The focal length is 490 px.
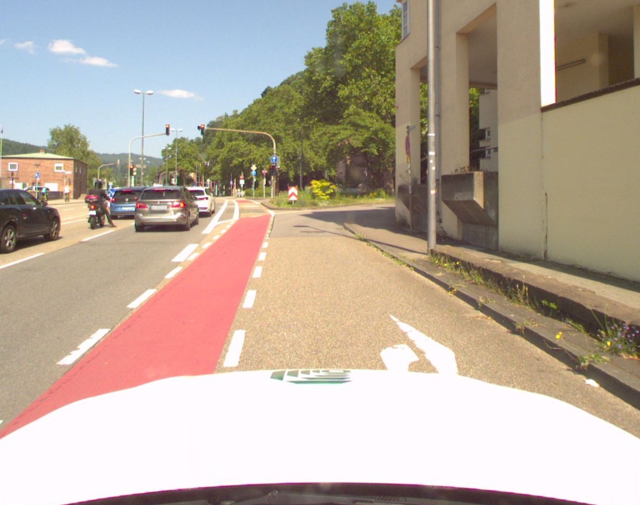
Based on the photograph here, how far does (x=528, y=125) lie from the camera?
30.8 ft

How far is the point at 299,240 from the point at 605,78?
10.9 m

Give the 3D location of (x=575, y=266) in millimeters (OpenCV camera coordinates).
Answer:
(4194, 193, 8407)

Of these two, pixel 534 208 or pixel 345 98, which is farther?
pixel 345 98

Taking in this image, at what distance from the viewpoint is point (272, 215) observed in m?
24.5

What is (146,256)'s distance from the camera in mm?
10901

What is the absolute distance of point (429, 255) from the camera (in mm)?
9358

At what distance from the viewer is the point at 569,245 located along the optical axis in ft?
28.0

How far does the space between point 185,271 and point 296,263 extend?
211cm

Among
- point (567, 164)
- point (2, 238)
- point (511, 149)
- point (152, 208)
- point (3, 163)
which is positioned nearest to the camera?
point (567, 164)

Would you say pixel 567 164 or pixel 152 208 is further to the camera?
pixel 152 208

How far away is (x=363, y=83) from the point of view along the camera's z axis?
141ft

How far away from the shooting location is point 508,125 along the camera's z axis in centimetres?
1006

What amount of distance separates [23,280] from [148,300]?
115 inches

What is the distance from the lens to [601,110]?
753cm

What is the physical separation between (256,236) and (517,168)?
774 centimetres

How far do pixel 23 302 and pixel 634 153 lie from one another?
28.3ft

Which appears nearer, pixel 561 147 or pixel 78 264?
pixel 561 147

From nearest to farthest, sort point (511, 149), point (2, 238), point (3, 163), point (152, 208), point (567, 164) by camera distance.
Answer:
point (567, 164) → point (511, 149) → point (2, 238) → point (152, 208) → point (3, 163)

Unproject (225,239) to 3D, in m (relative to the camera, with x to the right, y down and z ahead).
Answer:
(-2.67, -0.38, 13.84)

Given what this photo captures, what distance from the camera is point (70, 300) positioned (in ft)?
22.1

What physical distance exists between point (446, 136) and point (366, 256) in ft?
15.3

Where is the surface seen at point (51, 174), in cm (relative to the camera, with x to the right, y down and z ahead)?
(-4275, -1222, 7604)
